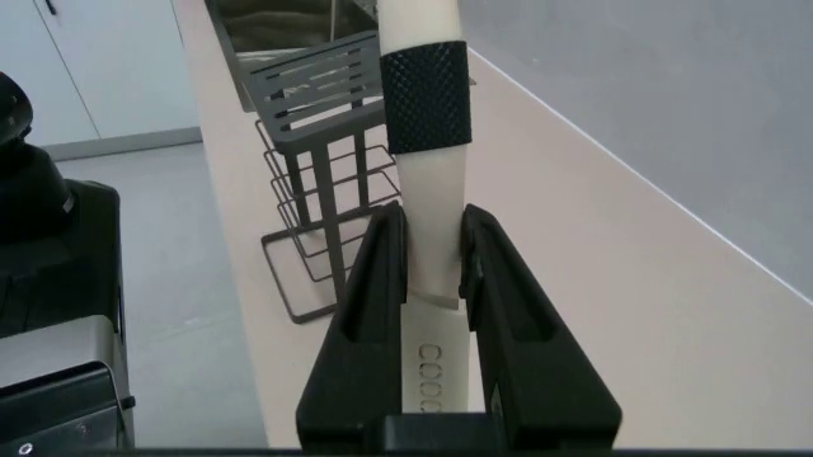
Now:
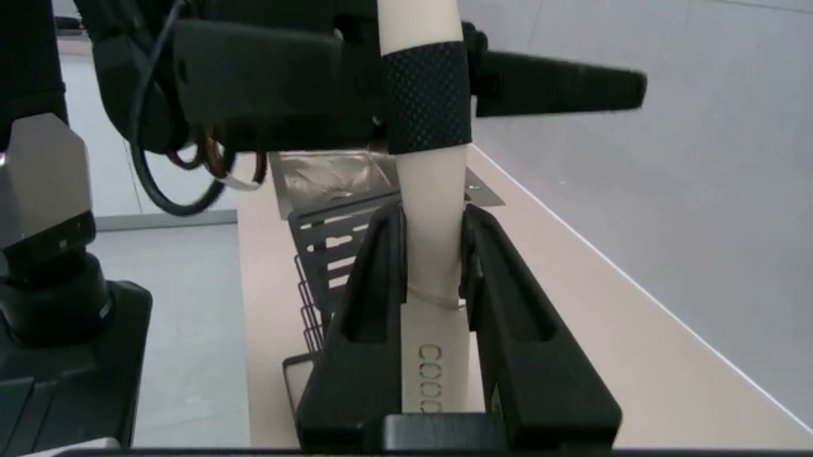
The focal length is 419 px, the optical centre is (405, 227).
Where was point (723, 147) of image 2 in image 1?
out of view
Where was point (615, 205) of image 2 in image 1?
[587, 71]
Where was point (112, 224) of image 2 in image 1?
[70, 152]
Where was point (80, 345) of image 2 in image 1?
[51, 240]
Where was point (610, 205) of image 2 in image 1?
[582, 72]
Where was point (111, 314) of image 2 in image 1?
[75, 210]
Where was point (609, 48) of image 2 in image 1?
out of view
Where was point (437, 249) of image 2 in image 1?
moved
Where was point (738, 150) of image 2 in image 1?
out of view
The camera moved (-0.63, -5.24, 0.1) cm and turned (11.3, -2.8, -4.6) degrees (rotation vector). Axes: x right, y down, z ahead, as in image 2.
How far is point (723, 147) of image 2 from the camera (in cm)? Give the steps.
In image 1: out of view, so can't triangulate
Depth by eye ~ 49.1 cm
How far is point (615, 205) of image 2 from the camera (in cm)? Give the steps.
In image 1: (587, 71)
Lens distortion: small
Without the rotation = (587, 71) rotated by (-11.3, 2.8, 4.6) degrees = (611, 172)
Parallax in y = 172 - 205 = -33 px
Pixels from centre = 172 - 227 = -55 px
Depth = (focal length * move down - pixels from centre * move ahead) / parallax = (419 * (-5.24) - (-55) * 0.1) / (-33) = (-2195.56 - (-5.5)) / (-33) = -2190.06 / (-33) = 66.4 cm
